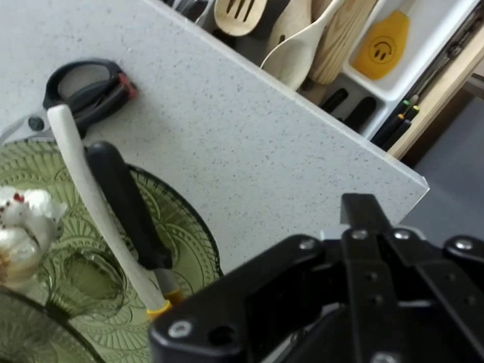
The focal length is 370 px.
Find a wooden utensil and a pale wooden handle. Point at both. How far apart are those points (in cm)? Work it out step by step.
Wooden utensil: pixel (293, 21), depth: about 46.6 cm
Pale wooden handle: pixel (345, 26), depth: about 47.0 cm
Difference in the image plane: about 6.6 cm
Depth difference = 47.0 - 46.6 = 0.4 cm
Straight-line distance = sqrt(difference in the image plane^2 + depth difference^2) = sqrt(6.6^2 + 0.4^2) = 6.6 cm
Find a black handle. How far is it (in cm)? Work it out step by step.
Pixel: (110, 170)
Edge pixels: (96, 143), (161, 268)
Span in the image = sqrt((161 - 96)^2 + (268 - 143)^2) = 141 px
True span: about 13.2 cm
Distance = focal length * true span / span in the image = 370 * 13.2 / 141 = 34.6 cm
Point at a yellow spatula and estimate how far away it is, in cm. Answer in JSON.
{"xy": [386, 36], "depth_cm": 50.5}
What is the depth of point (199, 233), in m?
0.37
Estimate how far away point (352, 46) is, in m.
0.48
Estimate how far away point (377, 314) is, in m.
0.08
